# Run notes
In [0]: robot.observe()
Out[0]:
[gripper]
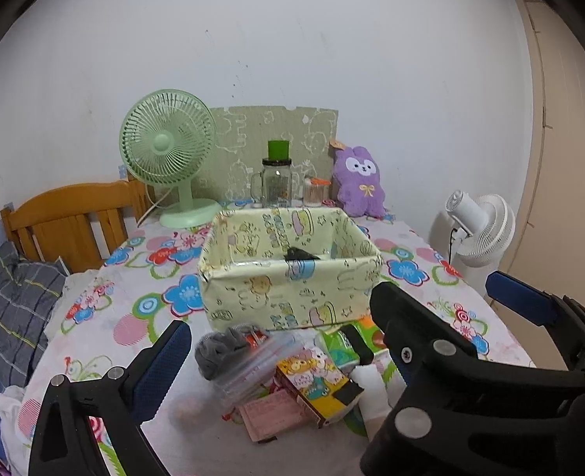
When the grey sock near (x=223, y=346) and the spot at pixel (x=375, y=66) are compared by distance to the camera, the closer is the grey sock near (x=223, y=346).
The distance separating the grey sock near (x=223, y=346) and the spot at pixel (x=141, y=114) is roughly 459 mm.
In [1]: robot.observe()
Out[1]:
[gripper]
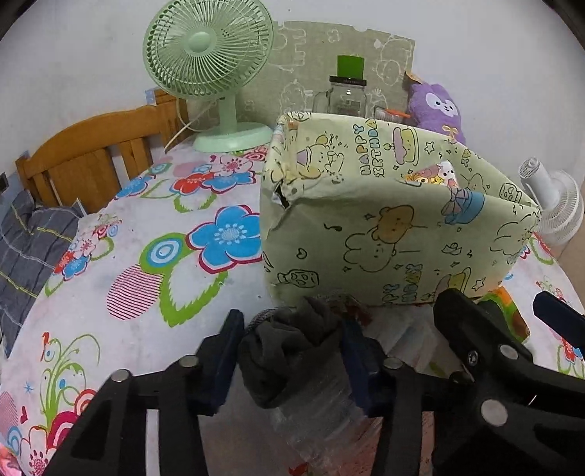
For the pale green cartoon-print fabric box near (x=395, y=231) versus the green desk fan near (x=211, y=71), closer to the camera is the pale green cartoon-print fabric box.
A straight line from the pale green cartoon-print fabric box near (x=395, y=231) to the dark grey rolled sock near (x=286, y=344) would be 74 mm long.
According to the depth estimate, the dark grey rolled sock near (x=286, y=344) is 91 mm from the camera.
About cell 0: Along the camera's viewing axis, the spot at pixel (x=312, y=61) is 551 mm out.
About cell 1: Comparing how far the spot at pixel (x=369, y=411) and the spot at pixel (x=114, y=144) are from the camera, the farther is the spot at pixel (x=114, y=144).
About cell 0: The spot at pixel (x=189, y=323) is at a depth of 274 mm.
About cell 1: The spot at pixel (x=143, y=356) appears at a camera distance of 124 mm.
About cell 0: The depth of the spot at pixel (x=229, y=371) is 194 mm.
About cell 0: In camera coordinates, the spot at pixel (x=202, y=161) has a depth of 468 mm.
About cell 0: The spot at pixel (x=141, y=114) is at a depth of 367 mm.
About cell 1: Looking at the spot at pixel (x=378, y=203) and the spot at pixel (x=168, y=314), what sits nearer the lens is the spot at pixel (x=378, y=203).
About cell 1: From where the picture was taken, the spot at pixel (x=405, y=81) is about 455 mm away.
